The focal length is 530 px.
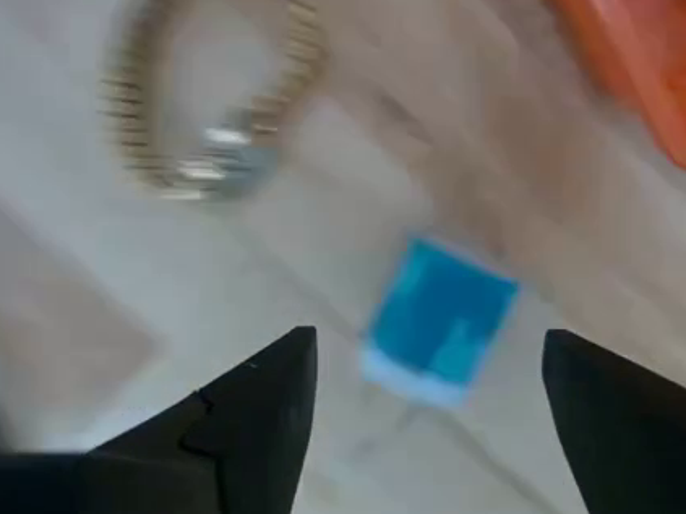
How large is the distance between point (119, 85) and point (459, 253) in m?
0.106

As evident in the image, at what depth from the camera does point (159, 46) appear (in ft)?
0.483

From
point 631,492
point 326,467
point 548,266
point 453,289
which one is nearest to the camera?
point 631,492

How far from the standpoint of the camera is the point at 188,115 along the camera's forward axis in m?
0.150

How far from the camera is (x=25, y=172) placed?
0.533ft

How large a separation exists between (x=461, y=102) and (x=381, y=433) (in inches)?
3.86

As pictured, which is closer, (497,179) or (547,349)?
(547,349)

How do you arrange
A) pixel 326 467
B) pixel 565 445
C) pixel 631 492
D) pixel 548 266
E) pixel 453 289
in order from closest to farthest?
pixel 631 492 → pixel 565 445 → pixel 453 289 → pixel 548 266 → pixel 326 467

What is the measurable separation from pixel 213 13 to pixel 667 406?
0.138m

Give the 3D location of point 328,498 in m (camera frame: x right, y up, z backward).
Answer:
(-0.004, -0.076, -0.166)

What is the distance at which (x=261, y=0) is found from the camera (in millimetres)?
140

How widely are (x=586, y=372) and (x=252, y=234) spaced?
0.100m

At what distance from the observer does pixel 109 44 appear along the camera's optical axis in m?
0.150

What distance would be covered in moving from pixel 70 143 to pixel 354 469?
0.128 m

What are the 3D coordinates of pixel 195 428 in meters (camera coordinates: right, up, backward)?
(-0.018, -0.022, -0.067)

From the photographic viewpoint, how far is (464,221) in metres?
0.141

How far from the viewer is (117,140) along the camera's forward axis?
155mm

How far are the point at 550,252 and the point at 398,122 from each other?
54 millimetres

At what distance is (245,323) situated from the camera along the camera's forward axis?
0.159 meters

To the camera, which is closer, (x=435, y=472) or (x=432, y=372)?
(x=432, y=372)

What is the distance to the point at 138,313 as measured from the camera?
0.165 meters

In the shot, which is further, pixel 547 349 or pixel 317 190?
pixel 317 190

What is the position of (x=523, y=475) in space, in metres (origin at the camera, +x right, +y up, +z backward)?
(0.054, -0.065, -0.152)
